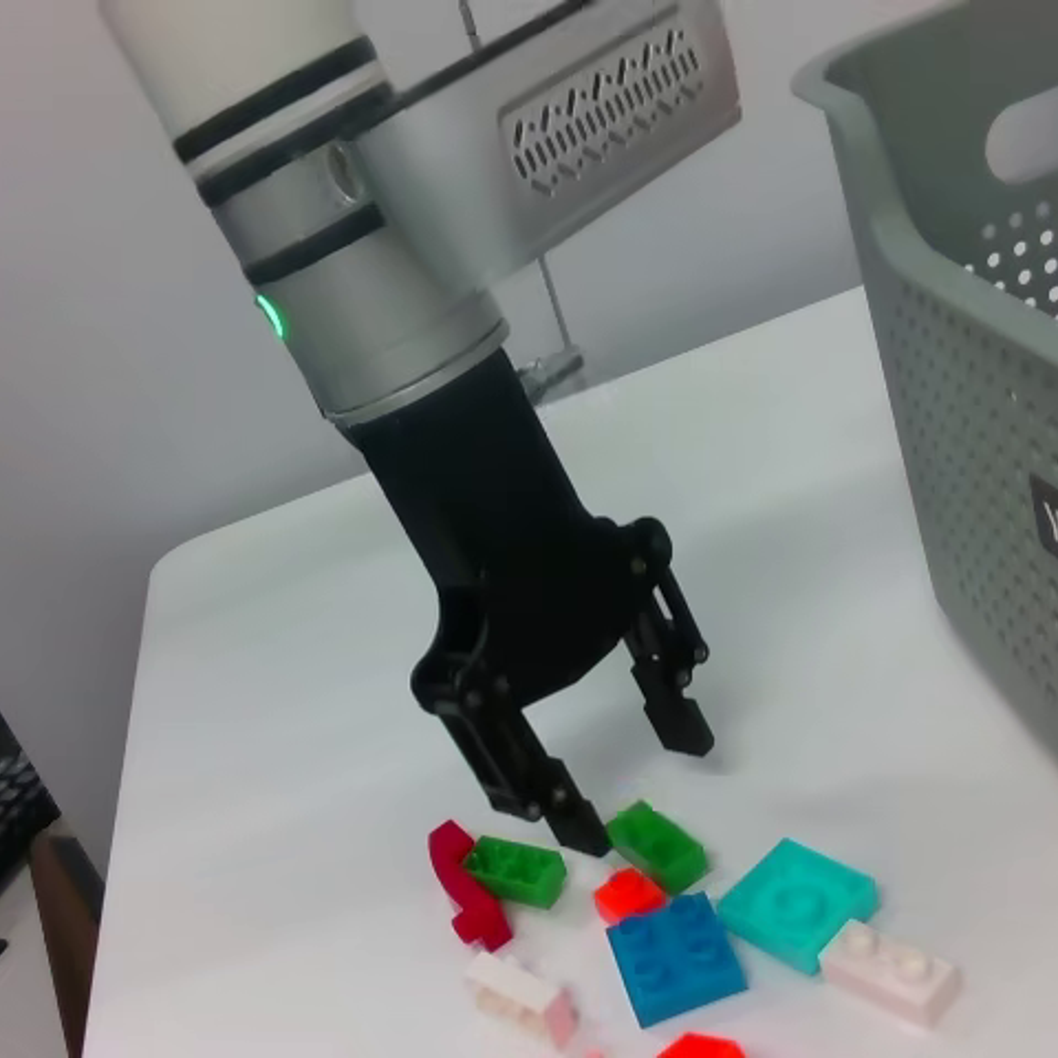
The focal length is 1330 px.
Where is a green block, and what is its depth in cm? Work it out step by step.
Location: (657, 840)
Endpoints: (618, 816), (700, 879)
Size in the image = sqrt((700 - 618)**2 + (879 - 816)**2) = 103 px
Actual size ~ 3.3 cm
Depth = focal length * actual size / size in the image = 1330 * 3.3 / 103 = 42.6 cm
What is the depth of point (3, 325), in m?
0.707
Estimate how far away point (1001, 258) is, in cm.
46.3
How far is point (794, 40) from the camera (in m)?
0.700
